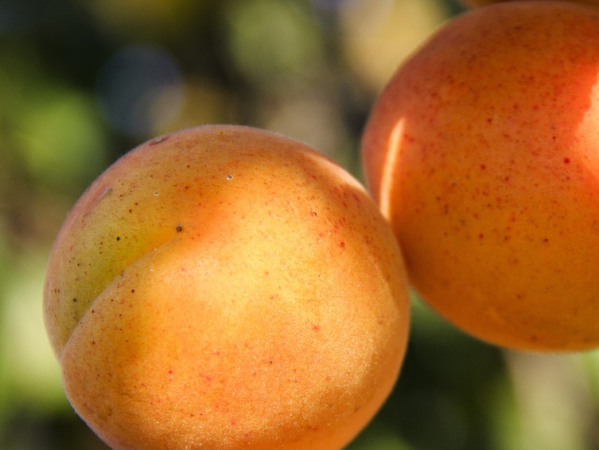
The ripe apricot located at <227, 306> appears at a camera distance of 16 cm.
